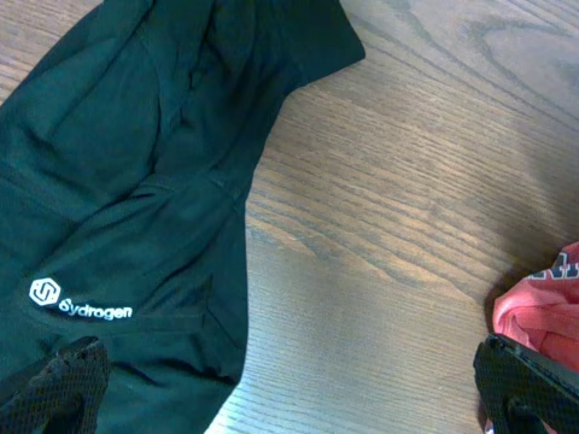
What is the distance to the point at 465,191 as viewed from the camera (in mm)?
368

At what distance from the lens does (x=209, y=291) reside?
323 mm

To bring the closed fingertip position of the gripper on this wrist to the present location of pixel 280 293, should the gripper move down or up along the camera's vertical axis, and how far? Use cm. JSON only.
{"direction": "down", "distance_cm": 3.2}

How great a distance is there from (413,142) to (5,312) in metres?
0.37

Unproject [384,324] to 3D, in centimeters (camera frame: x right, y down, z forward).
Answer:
(8.5, 9.7, 35.1)

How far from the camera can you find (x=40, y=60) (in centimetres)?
31.2

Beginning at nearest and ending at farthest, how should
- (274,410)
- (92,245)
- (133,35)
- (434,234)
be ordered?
(92,245) → (133,35) → (274,410) → (434,234)

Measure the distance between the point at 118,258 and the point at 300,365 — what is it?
0.575ft

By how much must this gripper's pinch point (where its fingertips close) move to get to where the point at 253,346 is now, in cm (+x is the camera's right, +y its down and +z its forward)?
(-3.0, 7.7, 23.9)

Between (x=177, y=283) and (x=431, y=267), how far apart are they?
0.738 ft

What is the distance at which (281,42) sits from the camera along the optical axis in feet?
1.10

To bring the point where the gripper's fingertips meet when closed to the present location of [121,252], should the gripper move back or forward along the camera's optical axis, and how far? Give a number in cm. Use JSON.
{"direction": "forward", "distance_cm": 19.8}

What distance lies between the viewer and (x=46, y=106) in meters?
0.30

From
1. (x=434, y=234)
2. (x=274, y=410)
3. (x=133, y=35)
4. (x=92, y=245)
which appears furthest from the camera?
(x=434, y=234)

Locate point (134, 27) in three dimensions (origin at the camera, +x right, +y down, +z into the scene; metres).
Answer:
(-0.120, -0.147, 0.302)

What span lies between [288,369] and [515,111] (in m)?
0.33

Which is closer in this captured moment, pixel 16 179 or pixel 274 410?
pixel 16 179

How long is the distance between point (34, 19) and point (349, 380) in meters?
0.40

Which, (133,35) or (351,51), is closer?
(133,35)

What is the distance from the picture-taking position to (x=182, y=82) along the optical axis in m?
0.32

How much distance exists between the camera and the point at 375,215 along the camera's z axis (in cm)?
35.4

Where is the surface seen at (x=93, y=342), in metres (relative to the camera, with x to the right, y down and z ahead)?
(-0.045, 0.029, 0.090)

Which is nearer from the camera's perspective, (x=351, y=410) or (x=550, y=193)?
(x=351, y=410)

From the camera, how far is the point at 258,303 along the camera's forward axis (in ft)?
1.10

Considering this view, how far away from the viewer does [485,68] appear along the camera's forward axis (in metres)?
0.38

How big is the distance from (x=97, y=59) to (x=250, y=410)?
1.010ft

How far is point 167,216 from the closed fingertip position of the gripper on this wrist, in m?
0.23
